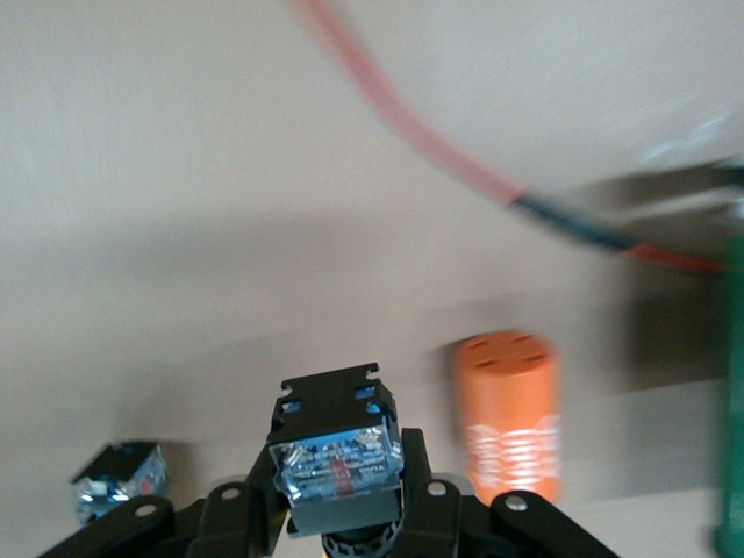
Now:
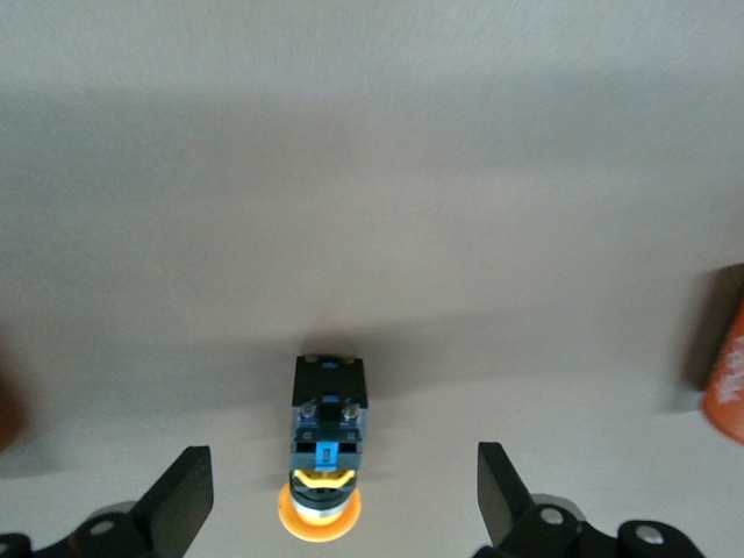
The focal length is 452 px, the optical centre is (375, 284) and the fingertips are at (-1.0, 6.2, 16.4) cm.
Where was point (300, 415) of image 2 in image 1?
[81, 492]
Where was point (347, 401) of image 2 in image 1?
[117, 479]
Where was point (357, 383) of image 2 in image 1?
[134, 463]
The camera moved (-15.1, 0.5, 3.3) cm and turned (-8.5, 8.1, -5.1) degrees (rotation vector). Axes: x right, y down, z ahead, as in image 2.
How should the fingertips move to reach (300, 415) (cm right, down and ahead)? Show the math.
Match in image 1: (81, 492)
Lens distortion: small
Corrected for the turn = (81, 492) rotated by (8.5, -8.1, 5.1) degrees = (-16, 403)
Shift in x = -16 - 300 = -316 px
Pixels from centre = -16 - 375 = -391 px
Depth = (focal length · move right - pixels from centre · move ahead) / shift = (452 · (-15.1) - (-391) · 3.3) / (-316) = (-6825.2 - (-1290.3)) / (-316) = -5534.9 / (-316) = 17.5 cm
Right of the camera = (x - centre x) · depth / focal length = (300 - 375) · 17.5 / 452 = -2.9 cm
Down from the camera = (y - centre y) · depth / focal length = (415 - 284) · 17.5 / 452 = 5.1 cm
From the fingertips = (right, down, depth) - fingertips = (-2.9, 5.1, 17.5) - (-1.0, 6.2, 16.4) = (-1.9, -1.1, 1.1) cm
Between the fingers? maybe
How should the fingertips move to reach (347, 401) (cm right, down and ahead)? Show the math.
Match in image 1: (117, 479)
Lens distortion: small
Corrected for the turn = (117, 479) rotated by (8.5, -8.1, 5.1) degrees = (26, 391)
Shift in x = 26 - 347 = -321 px
Pixels from centre = 26 - 375 = -349 px
Depth = (focal length · move right - pixels from centre · move ahead) / shift = (452 · (-15.1) - (-349) · 3.3) / (-321) = (-6825.2 - (-1151.7)) / (-321) = -5673.5 / (-321) = 17.7 cm
Right of the camera = (x - centre x) · depth / focal length = (347 - 375) · 17.7 / 452 = -1.1 cm
Down from the camera = (y - centre y) · depth / focal length = (401 - 284) · 17.7 / 452 = 4.6 cm
From the fingertips = (right, down, depth) - fingertips = (-1.1, 4.6, 17.7) - (-1.0, 6.2, 16.4) = (-0.1, -1.6, 1.3) cm
Between the fingers? maybe
